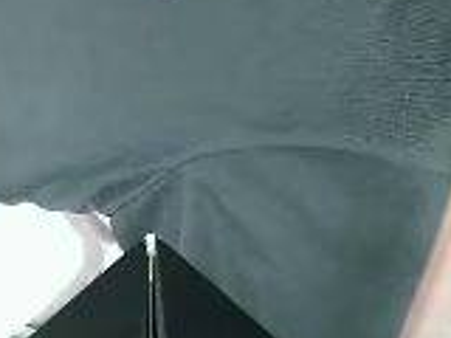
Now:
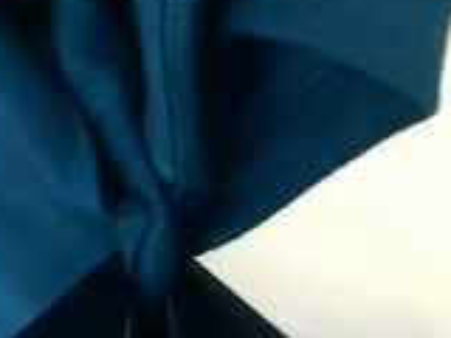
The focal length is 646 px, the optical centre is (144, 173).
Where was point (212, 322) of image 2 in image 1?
on the gripper
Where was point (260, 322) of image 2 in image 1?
on the gripper
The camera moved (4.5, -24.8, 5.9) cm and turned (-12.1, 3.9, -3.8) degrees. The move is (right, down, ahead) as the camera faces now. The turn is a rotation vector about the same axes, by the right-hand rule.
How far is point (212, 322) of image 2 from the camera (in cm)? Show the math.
Match in image 1: it moves with the camera, so can't triangulate
Estimated depth ≈ 11.5 cm
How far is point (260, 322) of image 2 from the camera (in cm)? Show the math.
Match in image 1: it moves with the camera, so can't triangulate
Estimated depth ≈ 11.5 cm
